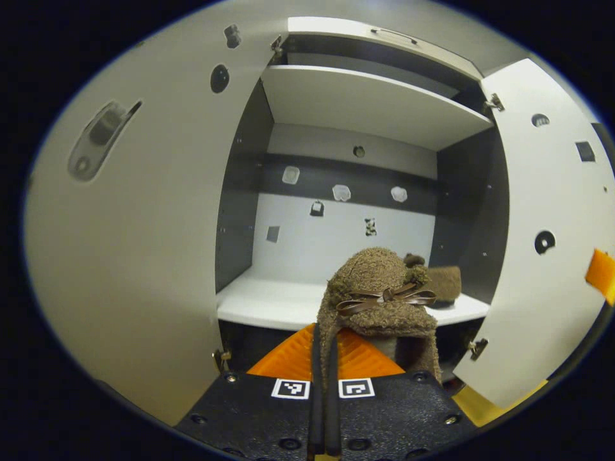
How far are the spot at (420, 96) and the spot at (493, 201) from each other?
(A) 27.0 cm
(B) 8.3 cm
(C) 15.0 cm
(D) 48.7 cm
(A)
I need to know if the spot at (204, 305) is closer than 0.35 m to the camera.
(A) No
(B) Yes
(B)
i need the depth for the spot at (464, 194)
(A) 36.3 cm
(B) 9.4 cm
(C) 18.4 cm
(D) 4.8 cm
(A)
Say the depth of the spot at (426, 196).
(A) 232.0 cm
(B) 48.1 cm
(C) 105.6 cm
(B)
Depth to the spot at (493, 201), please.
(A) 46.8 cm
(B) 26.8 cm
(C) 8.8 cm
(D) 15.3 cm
(B)
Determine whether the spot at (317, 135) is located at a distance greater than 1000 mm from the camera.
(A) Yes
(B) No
(B)
